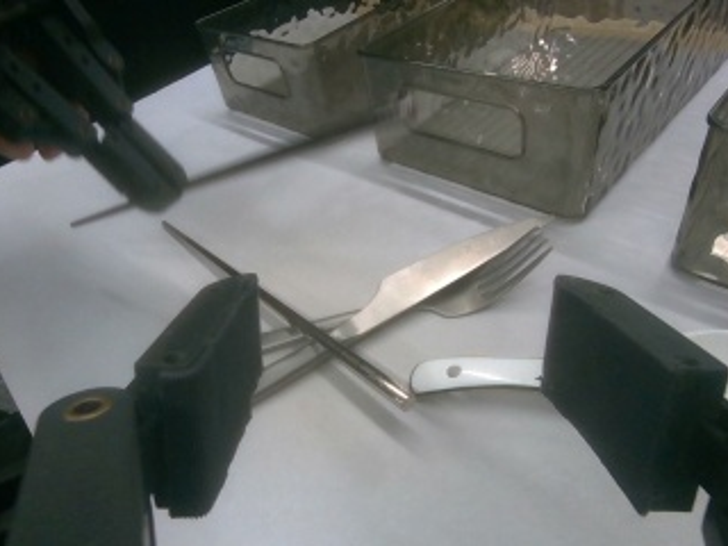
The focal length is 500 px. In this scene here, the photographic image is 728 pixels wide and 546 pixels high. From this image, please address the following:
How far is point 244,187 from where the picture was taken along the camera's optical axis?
0.362 metres

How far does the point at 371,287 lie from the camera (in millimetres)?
264

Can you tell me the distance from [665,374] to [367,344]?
0.575 feet

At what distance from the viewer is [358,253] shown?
28.6 centimetres

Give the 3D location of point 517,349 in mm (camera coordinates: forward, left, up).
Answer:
(220, -68, -34)

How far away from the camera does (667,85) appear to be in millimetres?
283

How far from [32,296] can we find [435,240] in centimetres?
25.8

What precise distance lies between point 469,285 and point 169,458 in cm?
19.5

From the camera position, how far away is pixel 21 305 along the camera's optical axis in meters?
0.309

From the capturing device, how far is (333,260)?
286 millimetres

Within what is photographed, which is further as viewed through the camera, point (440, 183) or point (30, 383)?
point (440, 183)

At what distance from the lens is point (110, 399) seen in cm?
6.7

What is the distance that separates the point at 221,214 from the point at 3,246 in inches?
6.86

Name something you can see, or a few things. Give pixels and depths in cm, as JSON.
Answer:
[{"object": "spoon", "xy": [481, 369], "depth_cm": 20.6}]

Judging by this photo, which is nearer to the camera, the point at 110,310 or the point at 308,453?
the point at 308,453

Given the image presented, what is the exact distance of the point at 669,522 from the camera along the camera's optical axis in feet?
0.529

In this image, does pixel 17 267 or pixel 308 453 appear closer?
pixel 308 453

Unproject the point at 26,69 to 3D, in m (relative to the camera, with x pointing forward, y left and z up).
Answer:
(0.200, 0.139, 0.084)
